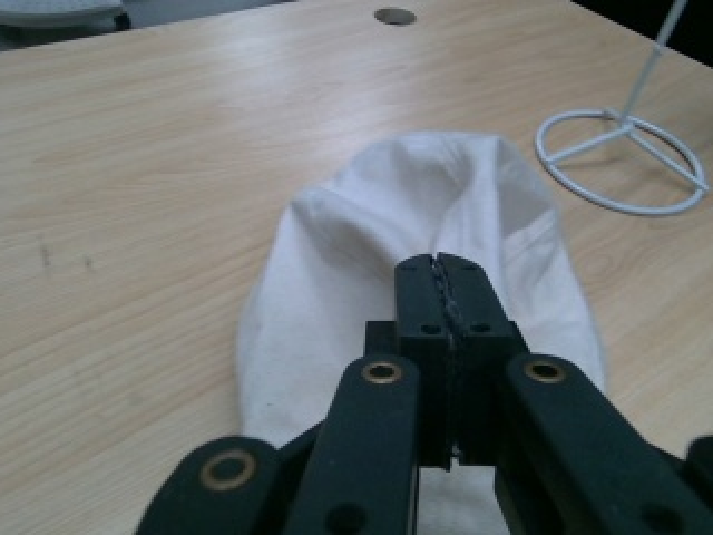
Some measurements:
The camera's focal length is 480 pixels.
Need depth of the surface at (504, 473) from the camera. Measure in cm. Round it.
8 centimetres.

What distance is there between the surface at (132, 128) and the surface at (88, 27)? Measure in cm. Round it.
173 centimetres.

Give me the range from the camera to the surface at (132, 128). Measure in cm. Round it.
38 centimetres.

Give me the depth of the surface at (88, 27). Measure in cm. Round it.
174 centimetres.

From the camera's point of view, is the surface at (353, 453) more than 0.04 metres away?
Yes.

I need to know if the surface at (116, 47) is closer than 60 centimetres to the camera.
Yes.

